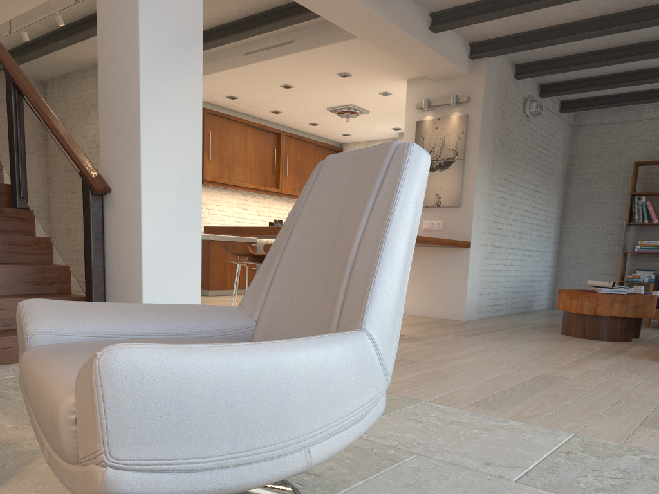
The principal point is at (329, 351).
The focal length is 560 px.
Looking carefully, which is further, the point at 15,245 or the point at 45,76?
the point at 45,76

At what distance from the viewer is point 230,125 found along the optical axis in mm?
8560

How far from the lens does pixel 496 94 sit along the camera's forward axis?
6.43 m

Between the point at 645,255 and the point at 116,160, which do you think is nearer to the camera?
the point at 116,160

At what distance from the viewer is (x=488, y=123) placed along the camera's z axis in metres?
6.38

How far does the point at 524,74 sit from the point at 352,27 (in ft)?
8.65

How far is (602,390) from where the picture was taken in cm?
318

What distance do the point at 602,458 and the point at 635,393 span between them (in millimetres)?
1306

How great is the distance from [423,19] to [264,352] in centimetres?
548

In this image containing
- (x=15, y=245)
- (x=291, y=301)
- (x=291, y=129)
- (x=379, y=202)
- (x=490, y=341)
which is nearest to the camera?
(x=379, y=202)

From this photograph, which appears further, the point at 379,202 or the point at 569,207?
the point at 569,207

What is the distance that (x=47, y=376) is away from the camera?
1183 millimetres

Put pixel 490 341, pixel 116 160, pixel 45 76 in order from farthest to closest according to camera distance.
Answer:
pixel 45 76
pixel 490 341
pixel 116 160

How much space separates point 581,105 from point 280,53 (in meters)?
4.53

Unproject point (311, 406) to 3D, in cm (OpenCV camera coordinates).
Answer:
(-3, 11, 110)

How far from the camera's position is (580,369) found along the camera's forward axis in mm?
3806

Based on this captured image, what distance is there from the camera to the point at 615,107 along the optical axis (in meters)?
7.79

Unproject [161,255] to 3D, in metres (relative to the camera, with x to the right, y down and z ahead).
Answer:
(-1.04, -0.59, 3.45)

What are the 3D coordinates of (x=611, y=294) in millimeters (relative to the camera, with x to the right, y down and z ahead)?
(2647, -539, 5275)

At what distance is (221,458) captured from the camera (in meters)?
0.96

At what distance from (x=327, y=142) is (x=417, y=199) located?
9.56 meters

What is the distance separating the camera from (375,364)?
133 cm

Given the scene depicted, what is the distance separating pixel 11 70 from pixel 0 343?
211cm
